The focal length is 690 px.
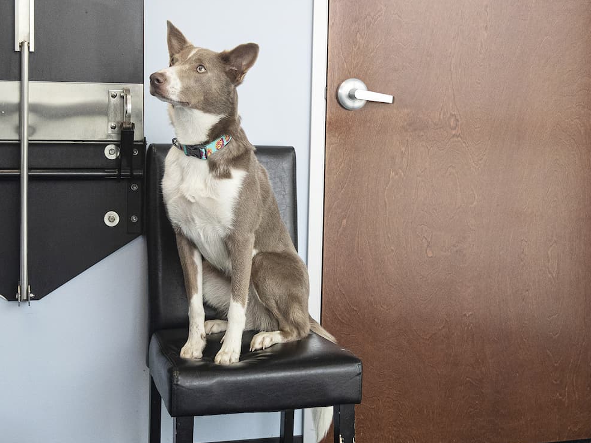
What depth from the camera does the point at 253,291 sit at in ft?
6.01

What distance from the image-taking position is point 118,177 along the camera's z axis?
2009 millimetres

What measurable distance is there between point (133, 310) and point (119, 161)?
464mm

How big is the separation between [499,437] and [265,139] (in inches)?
53.7

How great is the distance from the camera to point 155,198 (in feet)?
6.38

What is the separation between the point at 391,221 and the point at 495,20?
0.76 metres

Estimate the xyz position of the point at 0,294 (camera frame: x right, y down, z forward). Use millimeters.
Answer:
(-861, 215, 1974)

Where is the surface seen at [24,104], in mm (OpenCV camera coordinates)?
(-751, -323, 1864)

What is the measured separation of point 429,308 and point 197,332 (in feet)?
3.15

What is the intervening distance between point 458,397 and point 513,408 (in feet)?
0.72

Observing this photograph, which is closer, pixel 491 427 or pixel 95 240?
pixel 95 240

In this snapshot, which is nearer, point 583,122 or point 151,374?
point 151,374

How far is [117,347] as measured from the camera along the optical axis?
210 centimetres

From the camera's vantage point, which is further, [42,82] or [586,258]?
[586,258]

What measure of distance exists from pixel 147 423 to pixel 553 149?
5.43ft

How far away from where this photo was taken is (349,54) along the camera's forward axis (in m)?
2.20

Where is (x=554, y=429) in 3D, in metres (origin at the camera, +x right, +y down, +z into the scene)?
(0.94, 0.76, 2.56)

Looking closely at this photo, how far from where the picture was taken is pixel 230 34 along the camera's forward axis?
209 cm

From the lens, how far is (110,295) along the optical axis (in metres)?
2.08

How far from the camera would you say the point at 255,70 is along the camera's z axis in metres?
2.13

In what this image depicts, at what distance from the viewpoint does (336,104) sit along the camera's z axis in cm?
221
